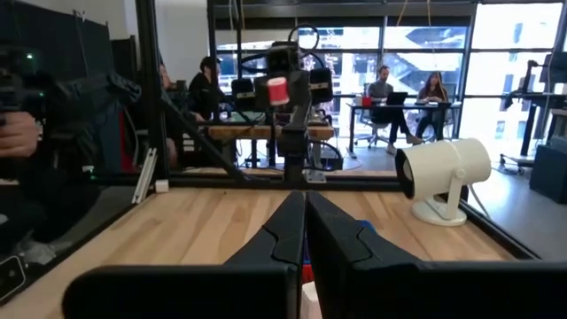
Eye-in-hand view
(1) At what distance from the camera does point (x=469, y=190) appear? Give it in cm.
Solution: 58.6 cm.
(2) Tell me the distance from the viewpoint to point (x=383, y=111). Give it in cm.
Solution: 369.2 cm.
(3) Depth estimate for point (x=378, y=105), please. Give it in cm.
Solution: 361.4 cm.
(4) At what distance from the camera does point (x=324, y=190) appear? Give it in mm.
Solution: 754 mm.
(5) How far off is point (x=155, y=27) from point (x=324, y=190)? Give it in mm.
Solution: 579 mm.
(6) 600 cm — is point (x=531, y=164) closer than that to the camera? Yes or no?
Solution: Yes.
